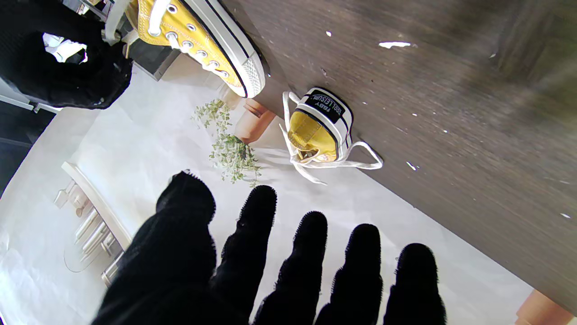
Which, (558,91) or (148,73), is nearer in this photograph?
(558,91)

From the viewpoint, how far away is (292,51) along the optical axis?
0.796ft

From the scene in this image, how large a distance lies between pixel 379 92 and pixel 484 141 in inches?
3.21

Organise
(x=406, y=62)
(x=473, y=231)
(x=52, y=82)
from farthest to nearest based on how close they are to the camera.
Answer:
(x=473, y=231) > (x=52, y=82) > (x=406, y=62)

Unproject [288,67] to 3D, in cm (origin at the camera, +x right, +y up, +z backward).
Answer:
(1.0, 12.6, -28.7)

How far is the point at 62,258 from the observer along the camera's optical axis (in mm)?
731

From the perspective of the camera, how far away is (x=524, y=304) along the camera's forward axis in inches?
16.76

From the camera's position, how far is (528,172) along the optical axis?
163mm

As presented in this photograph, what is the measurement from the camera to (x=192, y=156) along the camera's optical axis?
0.670m

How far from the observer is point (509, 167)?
17.2 cm

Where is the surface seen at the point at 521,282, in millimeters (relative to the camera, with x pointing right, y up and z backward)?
(432, -191, -431)

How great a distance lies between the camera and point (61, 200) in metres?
0.767

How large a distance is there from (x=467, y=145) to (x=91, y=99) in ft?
1.093

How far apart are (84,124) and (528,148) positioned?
1.021 m

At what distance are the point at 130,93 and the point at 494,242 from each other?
3.112ft

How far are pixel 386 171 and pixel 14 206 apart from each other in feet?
3.805

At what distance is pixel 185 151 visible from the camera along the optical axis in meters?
0.679

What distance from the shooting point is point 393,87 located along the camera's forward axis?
18.4cm

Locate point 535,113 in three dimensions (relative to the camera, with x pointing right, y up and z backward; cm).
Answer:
(12.7, 3.1, -12.0)

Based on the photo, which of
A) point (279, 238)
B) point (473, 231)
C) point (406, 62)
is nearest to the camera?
point (406, 62)

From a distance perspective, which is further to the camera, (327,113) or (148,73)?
(148,73)

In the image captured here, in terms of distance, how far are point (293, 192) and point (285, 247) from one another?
124mm

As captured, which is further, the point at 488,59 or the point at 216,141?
the point at 216,141
